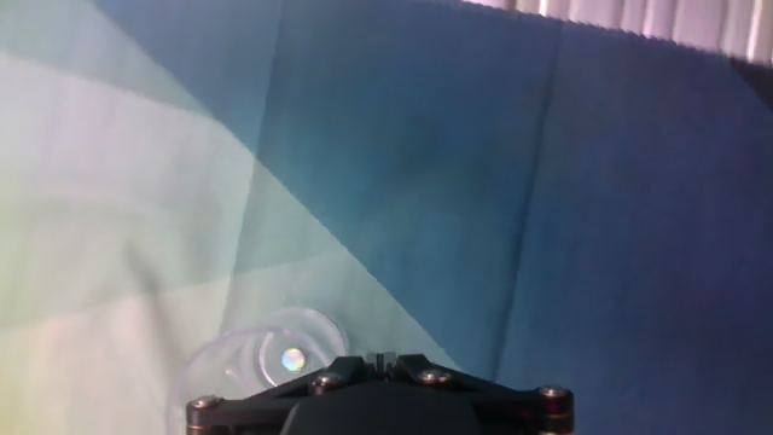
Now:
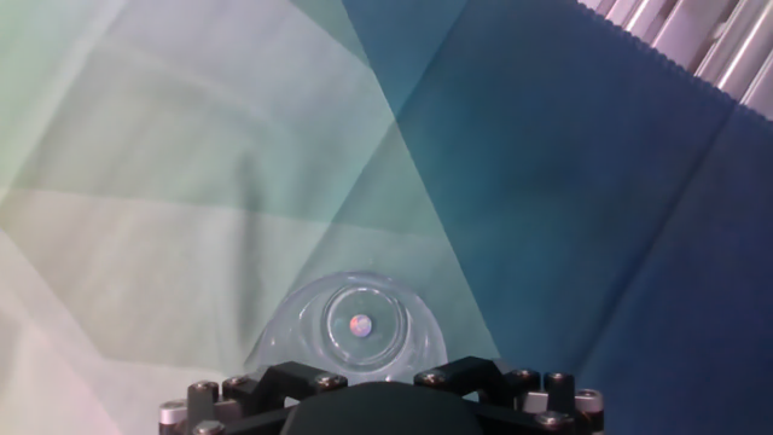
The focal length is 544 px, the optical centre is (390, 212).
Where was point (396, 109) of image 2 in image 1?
[254, 148]
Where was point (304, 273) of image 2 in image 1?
[225, 332]
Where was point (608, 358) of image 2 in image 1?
[531, 302]
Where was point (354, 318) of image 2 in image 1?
[284, 353]
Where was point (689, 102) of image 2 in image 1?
[519, 40]
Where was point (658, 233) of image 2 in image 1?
[535, 171]
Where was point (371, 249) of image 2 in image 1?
[278, 286]
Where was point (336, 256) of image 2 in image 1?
[248, 305]
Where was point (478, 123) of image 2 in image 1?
[335, 132]
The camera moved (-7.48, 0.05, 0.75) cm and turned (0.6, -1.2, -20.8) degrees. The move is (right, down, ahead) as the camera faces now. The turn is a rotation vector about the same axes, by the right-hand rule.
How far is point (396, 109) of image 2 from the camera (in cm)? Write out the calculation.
Match in image 1: (254, 148)
Lens distortion: small
Without the rotation = (254, 148) rotated by (-0.6, 1.2, 20.8) degrees = (296, 112)
Disparity in x = 296 − 396 = -100 px
Pixels from centre = 296 − 390 = -94 px
Depth = (focal length × move right − pixels from centre × move ahead) / disparity = (544 × (-7.48) − (-94) × 0.75) / (-100) = (-4069.12 − (-70.5)) / (-100) = -3998.62 / (-100) = 40.0 cm
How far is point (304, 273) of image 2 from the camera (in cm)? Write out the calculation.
Match in image 1: (225, 332)
Lens distortion: small
Without the rotation = (225, 332) rotated by (-0.6, 1.2, 20.8) degrees = (204, 273)
Disparity in x = 204 − 304 = -100 px
Pixels from centre = 204 − 390 = -186 px
Depth = (focal length × move right − pixels from centre × move ahead) / disparity = (544 × (-7.48) − (-186) × 0.75) / (-100) = (-4069.12 − (-139.5)) / (-100) = -3929.62 / (-100) = 39.3 cm
